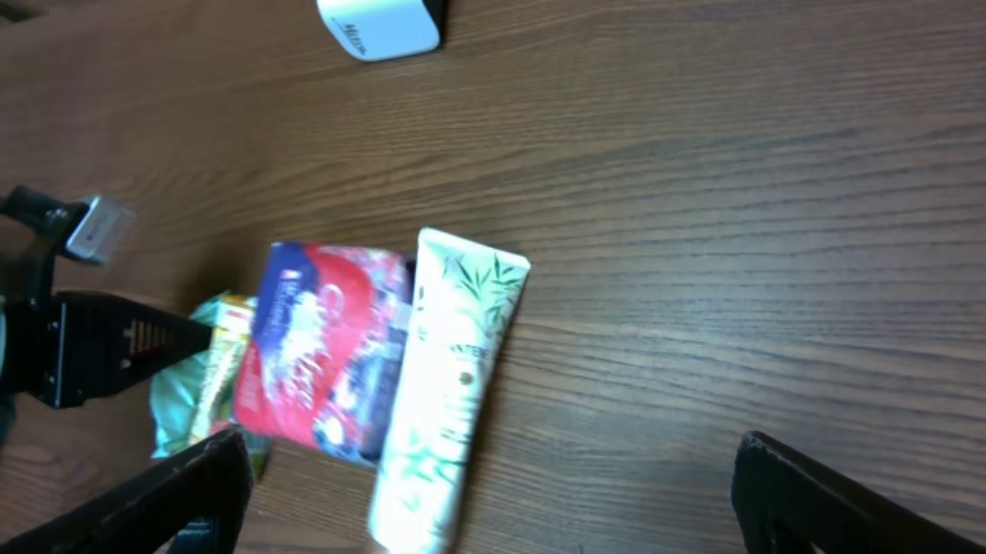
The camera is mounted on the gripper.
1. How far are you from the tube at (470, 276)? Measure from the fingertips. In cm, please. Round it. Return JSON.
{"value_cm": 21}
